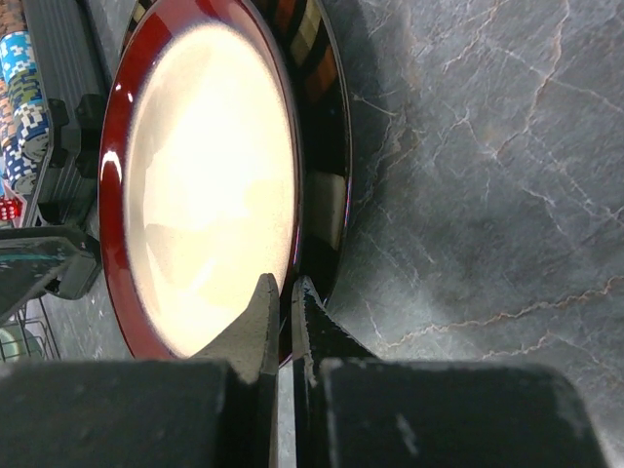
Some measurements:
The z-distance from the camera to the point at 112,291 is 0.268 metres.
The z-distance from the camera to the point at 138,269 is 0.268 metres.
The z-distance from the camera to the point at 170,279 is 0.248 metres.
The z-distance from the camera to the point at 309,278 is 0.140 metres.
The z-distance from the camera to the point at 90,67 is 0.339 metres.
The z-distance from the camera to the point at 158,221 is 0.258 metres.
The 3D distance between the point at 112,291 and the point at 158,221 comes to 0.058 metres.
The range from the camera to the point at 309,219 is 0.138 metres.
